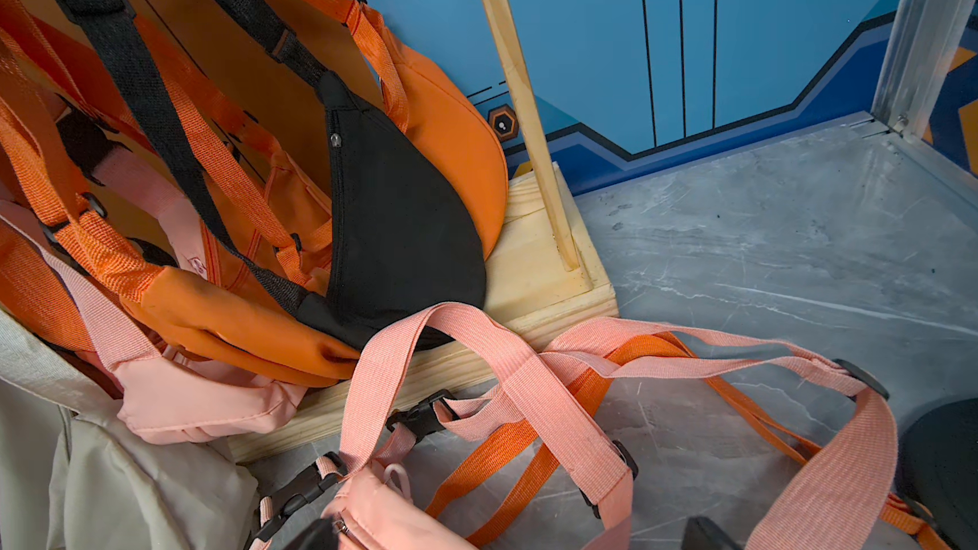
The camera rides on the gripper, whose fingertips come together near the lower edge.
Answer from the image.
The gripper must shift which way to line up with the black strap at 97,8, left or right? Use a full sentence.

Relative to the end effector, the black strap at 97,8 falls on the left.

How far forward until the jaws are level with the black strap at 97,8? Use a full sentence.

Looking down the gripper's axis, the fingertips are behind the black strap at 97,8 by 20.6 cm.

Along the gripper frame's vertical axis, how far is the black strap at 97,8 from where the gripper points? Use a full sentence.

Aligning the fingers with the black strap at 97,8, as seen in the wrist camera, takes a vertical move of 13.9 cm up.

